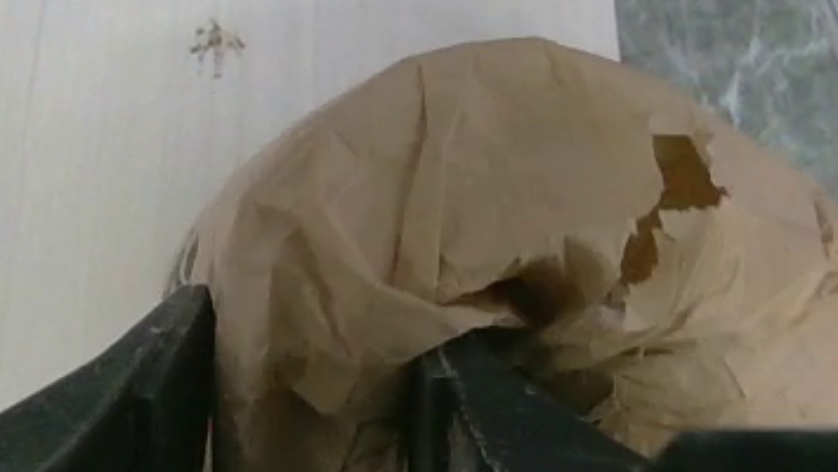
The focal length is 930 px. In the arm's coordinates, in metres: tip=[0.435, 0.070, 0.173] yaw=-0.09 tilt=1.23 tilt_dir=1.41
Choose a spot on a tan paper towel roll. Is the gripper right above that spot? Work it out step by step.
Tan paper towel roll: at (518, 253)
Going straight down, the gripper lands at: (326, 303)
Error right in the picture ≈ 0.018 m
Error up in the picture ≈ -0.001 m
Picture right, in the arm's axes = (cos(yaw), sin(yaw)) = (cos(-0.09), sin(-0.09)) = (0.996, -0.090)
Picture up, in the arm's axes = (-sin(yaw), cos(yaw)) = (0.090, 0.996)
Move = error right · picture right + error up · picture up = 0.018 · (0.996, -0.090) + (-0.001) · (0.090, 0.996) = (0.018, -0.003) m
New position = tip + move = (0.435, 0.070) + (0.018, -0.003) = (0.453, 0.067) m
Distance to move = √(0.018² + (-0.003)²) = 0.018 m
Lined up (within 0.02 m)? 0.018 < 0.02, so yes
